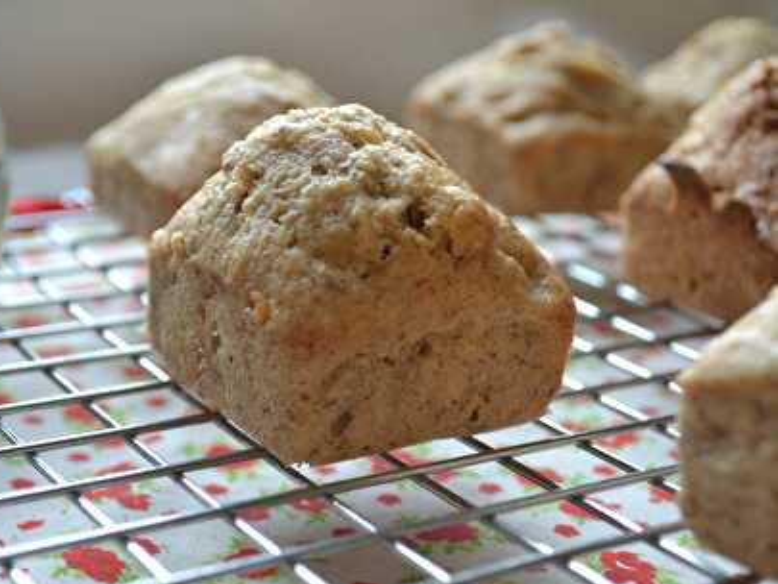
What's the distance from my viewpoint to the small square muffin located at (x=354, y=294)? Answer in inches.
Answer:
Approx. 15.1 in.
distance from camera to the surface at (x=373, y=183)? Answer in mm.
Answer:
Approx. 398 mm.
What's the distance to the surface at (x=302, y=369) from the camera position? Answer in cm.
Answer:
Approx. 38.4 cm.
